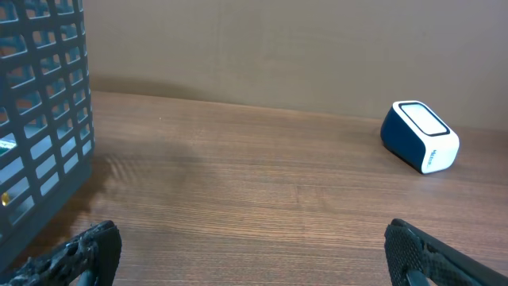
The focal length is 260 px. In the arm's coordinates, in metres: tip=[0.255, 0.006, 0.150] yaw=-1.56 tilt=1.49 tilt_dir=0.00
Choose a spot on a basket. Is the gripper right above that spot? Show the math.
Basket: pixel (46, 123)
Where the gripper would land: below the image
Gap right in the image ≈ -0.194 m
Gap up in the image ≈ 0.151 m
Image right, in the arm's axes = (cos(yaw), sin(yaw)) = (cos(-1.56), sin(-1.56)) = (0.011, -1.000)
Image up, in the arm's axes = (-sin(yaw), cos(yaw)) = (1.000, 0.011)
Move = gap right * image right + gap up * image up = -0.194 * (0.011, -1.000) + 0.151 * (1.000, 0.011) = (0.149, 0.196) m
Target = tip + move = (0.255, 0.006) + (0.149, 0.196) = (0.404, 0.202) m
Distance to move = sqrt(0.149^2 + 0.196^2) = 0.246 m
Lined up (within 0.02 m)? 0.246 >= 0.02, so no
